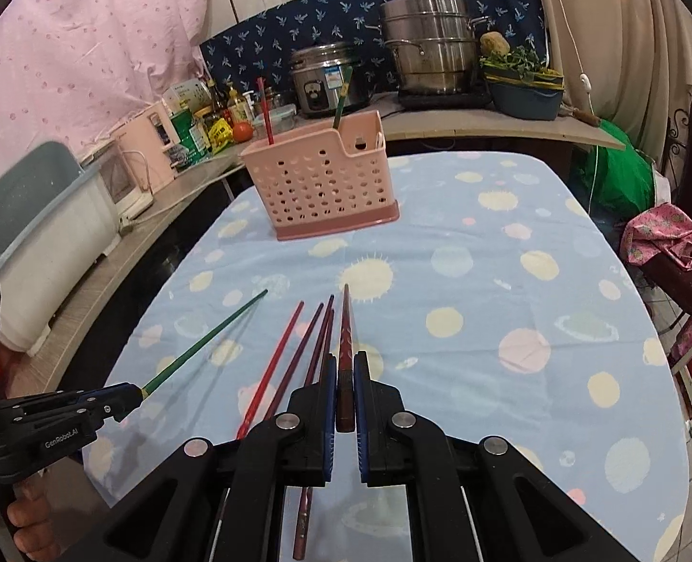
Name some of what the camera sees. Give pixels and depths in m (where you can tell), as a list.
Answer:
- holder (318,184): 0.375 m
- white-blue bin (33,237)
- rice cooker (325,84): 0.795 m
- dark red chopstick (345,323)
- steel steamer pot (428,50): 0.600 m

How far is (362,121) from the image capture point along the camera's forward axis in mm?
362

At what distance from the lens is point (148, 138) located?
62.4cm

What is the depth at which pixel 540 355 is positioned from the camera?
207 mm

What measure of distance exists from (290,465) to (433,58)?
89.4cm

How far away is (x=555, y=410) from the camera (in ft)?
0.56

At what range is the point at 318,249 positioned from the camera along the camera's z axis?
0.39 meters

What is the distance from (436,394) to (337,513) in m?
0.12

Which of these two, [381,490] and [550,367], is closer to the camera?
[381,490]

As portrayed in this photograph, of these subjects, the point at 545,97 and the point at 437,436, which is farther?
the point at 545,97

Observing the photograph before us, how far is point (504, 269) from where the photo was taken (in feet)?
0.94

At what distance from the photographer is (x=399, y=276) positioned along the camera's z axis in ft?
1.04

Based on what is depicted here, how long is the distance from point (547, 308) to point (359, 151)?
0.31 m

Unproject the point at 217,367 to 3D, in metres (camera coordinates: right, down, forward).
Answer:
(-0.139, 0.093, 0.290)

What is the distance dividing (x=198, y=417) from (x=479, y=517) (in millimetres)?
280

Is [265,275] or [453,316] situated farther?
[265,275]

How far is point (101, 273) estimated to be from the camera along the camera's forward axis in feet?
1.39

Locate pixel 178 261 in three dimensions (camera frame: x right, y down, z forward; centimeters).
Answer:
(-43.1, -5.4, 67.6)
